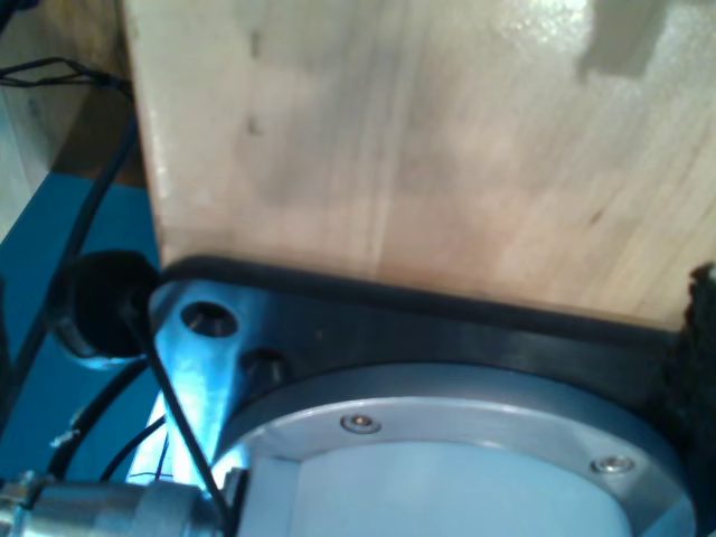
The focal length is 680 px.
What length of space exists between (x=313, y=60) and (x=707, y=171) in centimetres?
6.5

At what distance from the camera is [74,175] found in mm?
1313

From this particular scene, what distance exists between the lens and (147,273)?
0.504 feet

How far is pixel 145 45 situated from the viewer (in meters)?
0.105

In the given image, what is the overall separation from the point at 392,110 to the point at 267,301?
0.049 m

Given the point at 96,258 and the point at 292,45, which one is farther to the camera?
the point at 96,258

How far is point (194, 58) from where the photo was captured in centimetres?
10.5

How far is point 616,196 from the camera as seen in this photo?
4.55 inches

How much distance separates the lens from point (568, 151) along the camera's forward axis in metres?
0.110

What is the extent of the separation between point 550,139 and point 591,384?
2.31 inches

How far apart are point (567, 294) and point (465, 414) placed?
32mm

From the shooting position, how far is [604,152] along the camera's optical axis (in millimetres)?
110

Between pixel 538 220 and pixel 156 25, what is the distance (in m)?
0.071

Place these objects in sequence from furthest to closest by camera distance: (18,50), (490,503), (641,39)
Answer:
(18,50), (490,503), (641,39)

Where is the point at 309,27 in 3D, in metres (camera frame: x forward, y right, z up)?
(0.100, -0.007, 0.036)

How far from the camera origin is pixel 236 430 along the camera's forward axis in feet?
0.532

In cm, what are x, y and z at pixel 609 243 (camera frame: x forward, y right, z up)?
(12.3, 4.6, 0.5)

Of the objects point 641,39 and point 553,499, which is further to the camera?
point 553,499

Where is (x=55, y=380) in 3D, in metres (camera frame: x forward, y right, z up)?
(1.030, -0.450, -0.162)

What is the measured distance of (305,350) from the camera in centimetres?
14.7

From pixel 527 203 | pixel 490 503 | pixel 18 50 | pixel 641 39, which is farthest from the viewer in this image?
pixel 18 50

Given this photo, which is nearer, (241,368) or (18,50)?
(241,368)
